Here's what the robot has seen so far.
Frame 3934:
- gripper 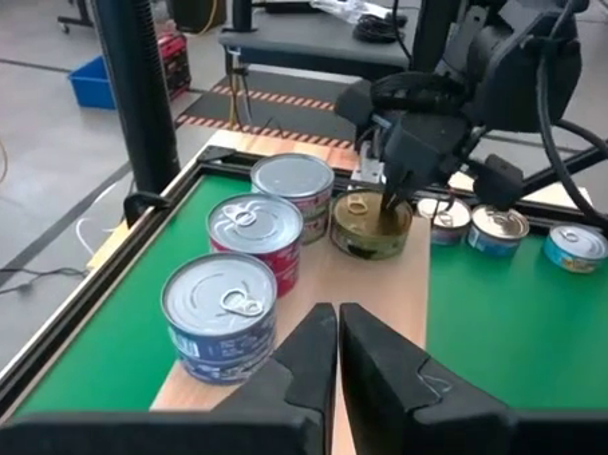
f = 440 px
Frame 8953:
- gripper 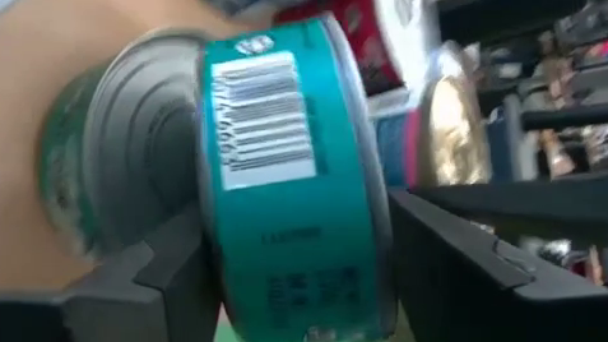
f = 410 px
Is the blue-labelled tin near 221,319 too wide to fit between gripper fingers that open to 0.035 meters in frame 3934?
yes
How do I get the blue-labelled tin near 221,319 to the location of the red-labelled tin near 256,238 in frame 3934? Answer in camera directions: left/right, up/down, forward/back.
right 0.018 meters / up 0.057 meters / forward 0.071 meters
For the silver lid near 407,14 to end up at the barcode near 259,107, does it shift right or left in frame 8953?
left
